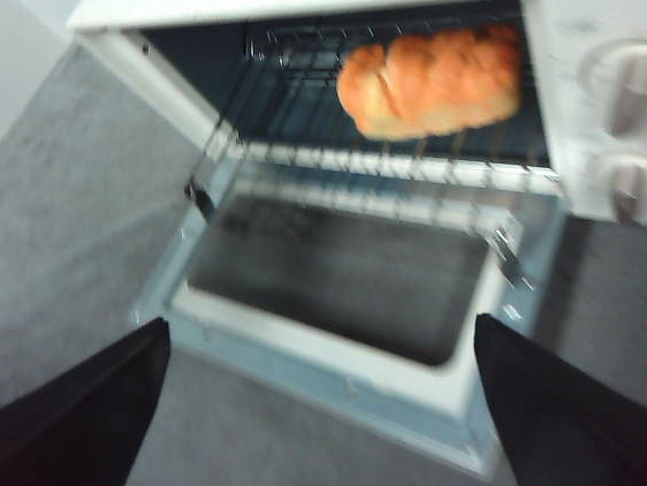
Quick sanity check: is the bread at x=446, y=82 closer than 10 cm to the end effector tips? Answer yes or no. no
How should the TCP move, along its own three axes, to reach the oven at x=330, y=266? right: 0.7 cm / down: 11.6 cm / forward: 25.4 cm
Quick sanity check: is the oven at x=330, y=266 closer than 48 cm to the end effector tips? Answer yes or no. yes
